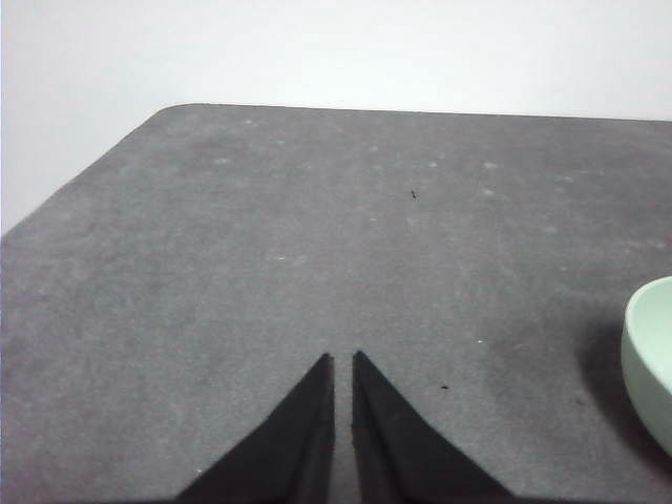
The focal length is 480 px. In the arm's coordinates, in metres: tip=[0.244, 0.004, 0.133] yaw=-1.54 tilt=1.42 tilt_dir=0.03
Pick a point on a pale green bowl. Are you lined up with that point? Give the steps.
Pale green bowl: at (647, 328)
Spot straight below the gripper: below the image
Gap right in the image ~ 0.164 m
Gap up in the image ~ 0.112 m
Image right, in the arm's axes = (cos(yaw), sin(yaw)) = (cos(-1.54), sin(-1.54)) = (0.031, -1.000)
Image up, in the arm's axes = (-sin(yaw), cos(yaw)) = (1.000, 0.031)
Move = gap right * image right + gap up * image up = 0.164 * (0.031, -1.000) + 0.112 * (1.000, 0.031) = (0.117, -0.161) m
Target = tip + move = (0.244, 0.004) + (0.117, -0.161) = (0.361, -0.157) m
Distance to move = sqrt(0.117**2 + (-0.161)**2) = 0.199 m
Lined up (within 0.02 m)? 0.199 >= 0.02, so no
